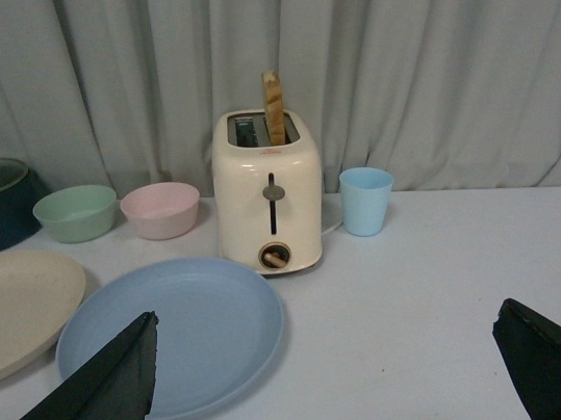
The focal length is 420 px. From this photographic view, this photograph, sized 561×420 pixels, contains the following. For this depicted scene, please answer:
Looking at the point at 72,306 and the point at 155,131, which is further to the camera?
the point at 155,131

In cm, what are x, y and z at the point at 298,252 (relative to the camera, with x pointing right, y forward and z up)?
(2.2, 50.9, -5.2)

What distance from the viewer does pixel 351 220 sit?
2.008ft

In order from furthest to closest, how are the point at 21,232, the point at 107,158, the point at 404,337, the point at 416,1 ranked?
the point at 107,158
the point at 21,232
the point at 416,1
the point at 404,337

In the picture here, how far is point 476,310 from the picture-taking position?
1.580ft

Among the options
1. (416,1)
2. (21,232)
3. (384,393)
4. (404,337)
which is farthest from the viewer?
(21,232)

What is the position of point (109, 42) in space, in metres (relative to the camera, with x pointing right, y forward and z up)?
(-0.241, 0.586, 0.238)

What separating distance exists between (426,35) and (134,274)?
513 millimetres

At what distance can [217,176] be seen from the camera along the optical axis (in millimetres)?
488

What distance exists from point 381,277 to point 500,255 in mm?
181

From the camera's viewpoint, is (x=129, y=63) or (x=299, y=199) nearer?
(x=299, y=199)

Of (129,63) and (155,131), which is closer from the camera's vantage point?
(129,63)

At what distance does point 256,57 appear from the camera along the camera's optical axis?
59.7cm

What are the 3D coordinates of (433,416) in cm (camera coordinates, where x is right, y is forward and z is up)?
(13.6, 36.3, -18.4)

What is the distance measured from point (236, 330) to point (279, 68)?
0.365 metres

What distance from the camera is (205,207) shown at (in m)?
0.706

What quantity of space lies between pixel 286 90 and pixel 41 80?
0.355 m

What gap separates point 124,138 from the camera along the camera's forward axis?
0.663 meters

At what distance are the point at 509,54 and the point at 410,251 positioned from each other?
324 mm

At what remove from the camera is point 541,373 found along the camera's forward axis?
0.084 meters

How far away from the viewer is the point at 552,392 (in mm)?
81

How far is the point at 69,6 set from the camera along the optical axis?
0.560 metres

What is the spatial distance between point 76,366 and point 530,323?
0.413 metres
